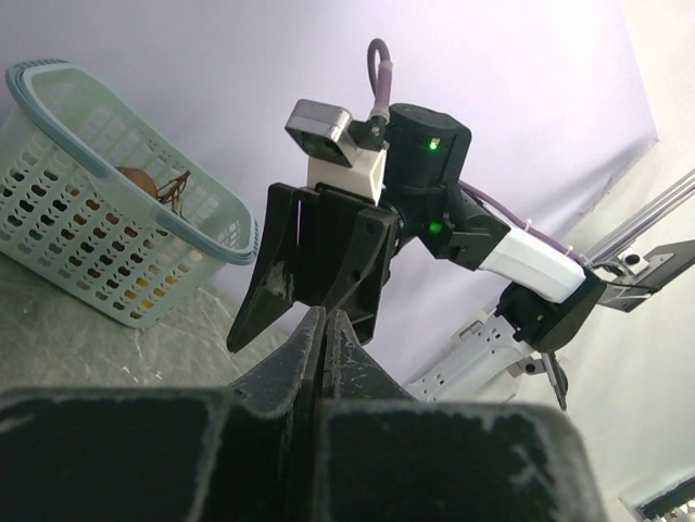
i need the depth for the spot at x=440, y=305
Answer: 0.972 metres
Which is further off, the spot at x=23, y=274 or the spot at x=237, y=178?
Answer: The spot at x=237, y=178
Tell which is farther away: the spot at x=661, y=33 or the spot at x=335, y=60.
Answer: The spot at x=661, y=33
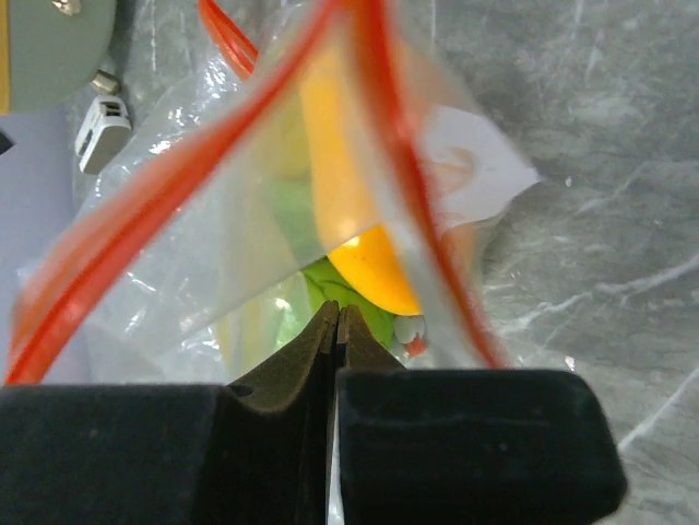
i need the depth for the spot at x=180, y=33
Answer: 0.353 metres
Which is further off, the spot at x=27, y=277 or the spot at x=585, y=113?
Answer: The spot at x=27, y=277
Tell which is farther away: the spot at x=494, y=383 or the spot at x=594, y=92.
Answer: The spot at x=594, y=92
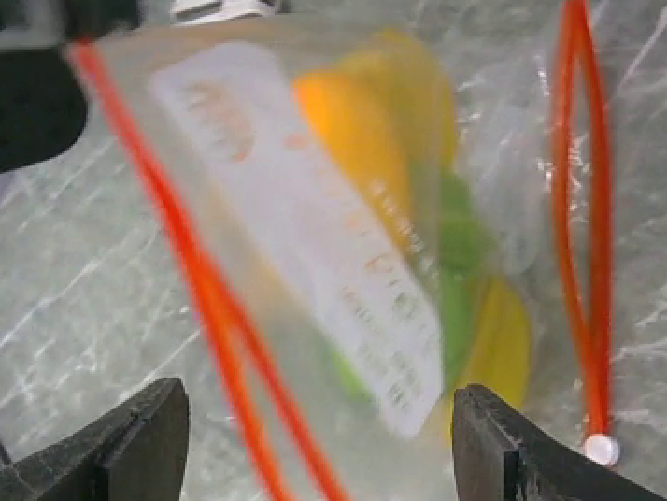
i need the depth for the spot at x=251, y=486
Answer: 0.477 metres
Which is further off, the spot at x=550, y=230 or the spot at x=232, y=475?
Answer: The spot at x=232, y=475
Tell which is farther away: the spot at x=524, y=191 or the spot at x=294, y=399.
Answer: The spot at x=524, y=191
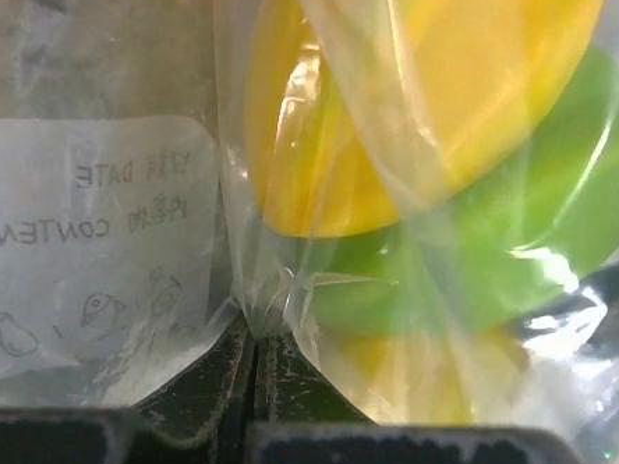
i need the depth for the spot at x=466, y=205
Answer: 0.143 metres
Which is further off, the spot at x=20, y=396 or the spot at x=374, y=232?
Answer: The spot at x=374, y=232
